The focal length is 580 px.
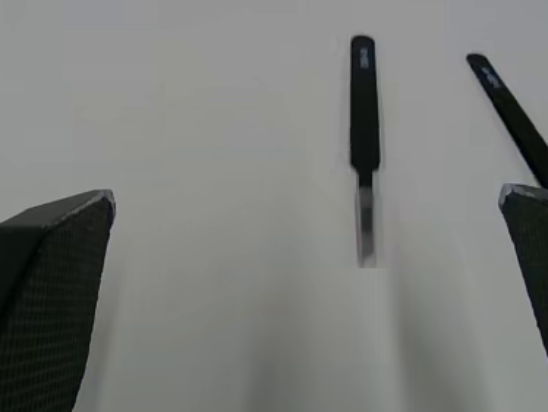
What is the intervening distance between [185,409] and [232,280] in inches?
1.33

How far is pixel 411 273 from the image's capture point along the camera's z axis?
0.497 feet

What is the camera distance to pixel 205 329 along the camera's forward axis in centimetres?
13.6

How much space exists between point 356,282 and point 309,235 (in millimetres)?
18

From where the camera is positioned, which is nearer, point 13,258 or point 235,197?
point 13,258

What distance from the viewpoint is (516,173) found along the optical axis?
175 millimetres

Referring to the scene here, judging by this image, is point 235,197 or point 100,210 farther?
point 235,197

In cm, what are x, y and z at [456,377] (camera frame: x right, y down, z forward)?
(4.1, 3.8, 13.5)

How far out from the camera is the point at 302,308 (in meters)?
0.142

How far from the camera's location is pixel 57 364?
77mm

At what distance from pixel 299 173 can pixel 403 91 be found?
2.11 inches

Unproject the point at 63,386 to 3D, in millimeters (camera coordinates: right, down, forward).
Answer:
(-28, 24, 79)

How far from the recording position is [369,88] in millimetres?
196

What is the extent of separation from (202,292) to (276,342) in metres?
0.021

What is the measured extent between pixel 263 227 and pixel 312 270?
0.71 inches

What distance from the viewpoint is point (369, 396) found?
0.130 metres

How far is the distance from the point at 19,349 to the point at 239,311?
0.078 m

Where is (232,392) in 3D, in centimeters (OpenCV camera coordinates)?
(-0.9, 3.9, 12.7)

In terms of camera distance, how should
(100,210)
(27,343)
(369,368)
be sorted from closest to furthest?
(27,343), (100,210), (369,368)

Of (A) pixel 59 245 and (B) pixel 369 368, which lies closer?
(A) pixel 59 245

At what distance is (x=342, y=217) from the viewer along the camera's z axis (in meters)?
0.161

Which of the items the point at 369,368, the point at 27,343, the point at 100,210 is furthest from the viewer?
the point at 369,368

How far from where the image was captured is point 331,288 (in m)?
0.147
